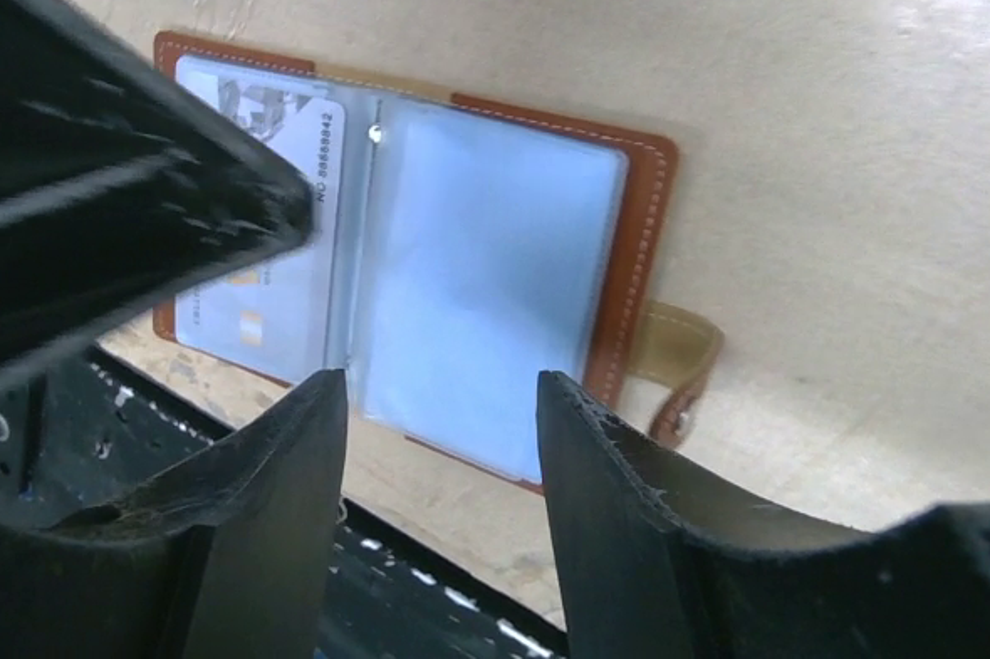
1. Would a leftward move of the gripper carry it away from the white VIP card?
No.
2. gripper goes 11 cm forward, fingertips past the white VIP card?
Yes.
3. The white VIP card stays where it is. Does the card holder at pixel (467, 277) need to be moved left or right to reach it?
Left.
